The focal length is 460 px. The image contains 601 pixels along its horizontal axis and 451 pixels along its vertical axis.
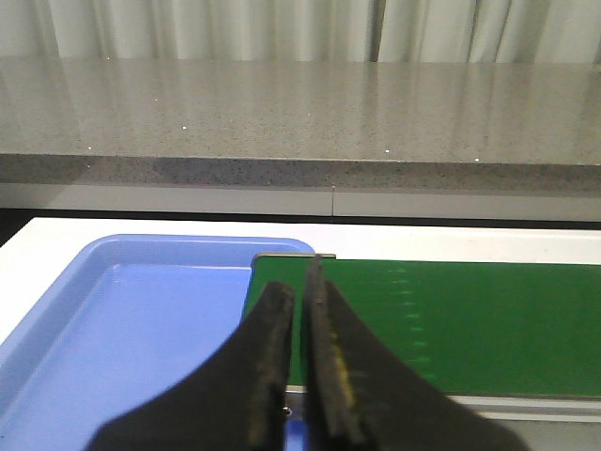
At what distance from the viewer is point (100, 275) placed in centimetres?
51.5

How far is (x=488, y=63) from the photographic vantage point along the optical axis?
109.4cm

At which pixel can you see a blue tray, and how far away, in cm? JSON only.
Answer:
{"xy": [123, 320], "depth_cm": 45.5}

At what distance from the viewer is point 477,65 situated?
3.521 feet

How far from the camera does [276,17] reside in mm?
1096

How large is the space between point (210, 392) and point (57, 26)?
125.0cm

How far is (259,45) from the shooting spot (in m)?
1.107

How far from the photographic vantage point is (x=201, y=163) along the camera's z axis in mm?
596

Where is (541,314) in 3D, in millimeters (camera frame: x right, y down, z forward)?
(189, 86, 365)

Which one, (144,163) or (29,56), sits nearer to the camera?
(144,163)

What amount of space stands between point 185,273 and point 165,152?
0.173 m

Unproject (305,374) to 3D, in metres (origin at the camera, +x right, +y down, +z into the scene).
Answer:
(0.001, 0.037, 0.100)

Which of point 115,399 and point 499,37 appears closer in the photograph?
point 115,399

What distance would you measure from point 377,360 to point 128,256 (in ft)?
1.676

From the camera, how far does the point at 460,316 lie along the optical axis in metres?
0.365

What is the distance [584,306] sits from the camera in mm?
373

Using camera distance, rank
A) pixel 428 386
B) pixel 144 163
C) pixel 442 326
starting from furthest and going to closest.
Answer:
pixel 144 163 > pixel 442 326 > pixel 428 386

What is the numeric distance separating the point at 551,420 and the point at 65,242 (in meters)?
0.545
